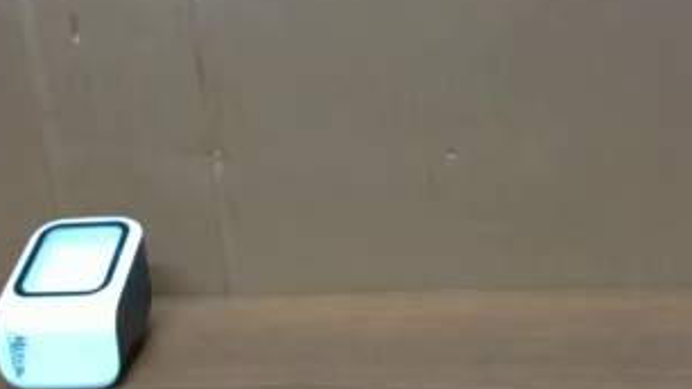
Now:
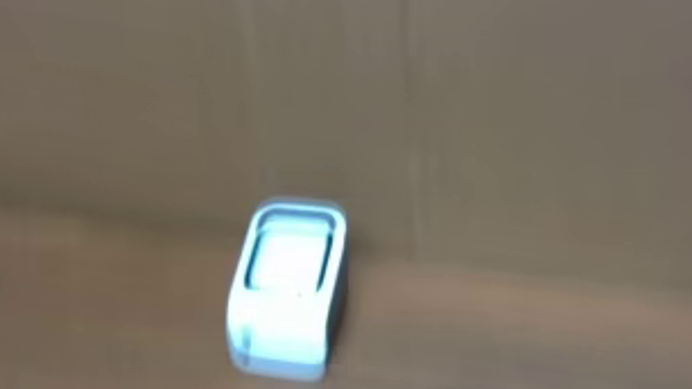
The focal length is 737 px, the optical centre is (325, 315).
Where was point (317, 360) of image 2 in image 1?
[109, 373]
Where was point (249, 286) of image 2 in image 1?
[22, 292]
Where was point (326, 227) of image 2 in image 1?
[118, 232]
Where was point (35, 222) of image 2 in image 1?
out of view
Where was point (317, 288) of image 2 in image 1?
[104, 285]
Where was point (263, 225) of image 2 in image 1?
[43, 239]
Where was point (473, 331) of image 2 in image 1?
[299, 340]
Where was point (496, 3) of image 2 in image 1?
out of view
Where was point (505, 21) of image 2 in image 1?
out of view
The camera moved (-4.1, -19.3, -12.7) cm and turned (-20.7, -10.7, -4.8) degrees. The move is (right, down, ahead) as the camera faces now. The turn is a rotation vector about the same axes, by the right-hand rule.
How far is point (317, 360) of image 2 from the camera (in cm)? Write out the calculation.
Same point in image 1: (109, 373)
Lens distortion: small
Without the rotation = (109, 373) rotated by (20.7, 10.7, 4.8) degrees = (255, 90)
Parallax in y = 90 − 360 = -270 px
Pixels from centre = 90 − 315 = -225 px
Depth = (focal length × move down − pixels from centre × move ahead) ÷ parallax = (737 × (-19.3) − (-225) × (-12.7)) ÷ (-270) = (-14224.1 − 2857.5) ÷ (-270) = -17081.6 ÷ (-270) = 63.3 cm
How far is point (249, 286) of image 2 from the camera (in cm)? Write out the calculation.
Same point in image 1: (22, 292)
Lens distortion: small
Without the rotation = (22, 292) rotated by (20.7, 10.7, 4.8) degrees = (170, -2)
Parallax in y = -2 − 286 = -288 px
Pixels from centre = -2 − 315 = -317 px
Depth = (focal length × move down − pixels from centre × move ahead) ÷ parallax = (737 × (-19.3) − (-317) × (-12.7)) ÷ (-288) = (-14224.1 − 4025.9) ÷ (-288) = -18250 ÷ (-288) = 63.4 cm
